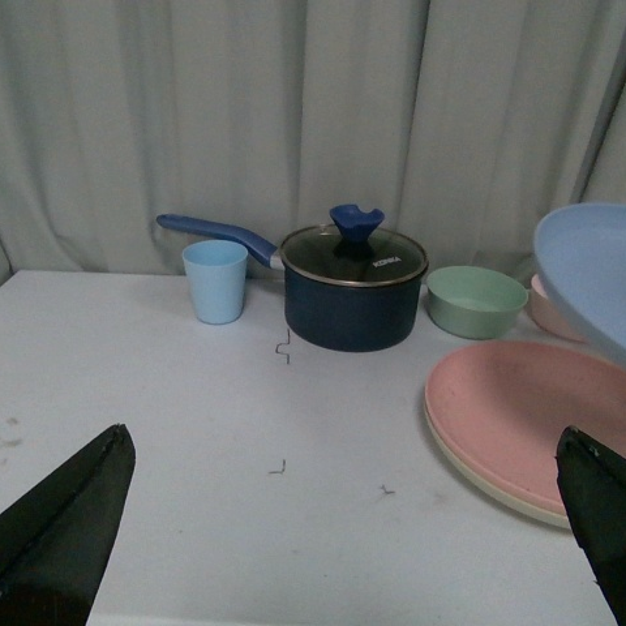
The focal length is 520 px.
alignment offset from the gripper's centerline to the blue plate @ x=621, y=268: right by 0.26 m, then down by 0.10 m
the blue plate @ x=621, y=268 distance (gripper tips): 0.42 m
